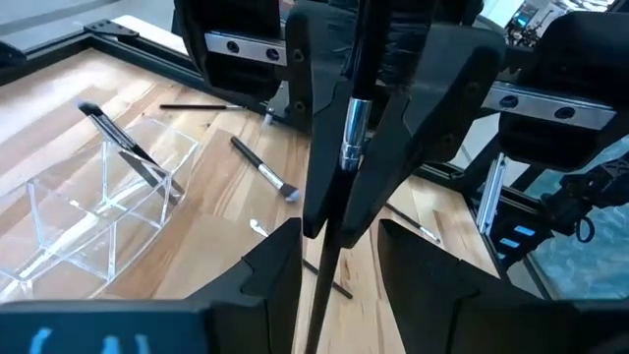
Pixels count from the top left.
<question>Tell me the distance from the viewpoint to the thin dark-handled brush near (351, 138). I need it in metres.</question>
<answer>The thin dark-handled brush near (351, 138) sits about 0.095 meters away.</answer>
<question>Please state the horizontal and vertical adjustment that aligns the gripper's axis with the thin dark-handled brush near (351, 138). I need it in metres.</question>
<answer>Shift 0.000 meters to the right and 0.035 meters up.</answer>
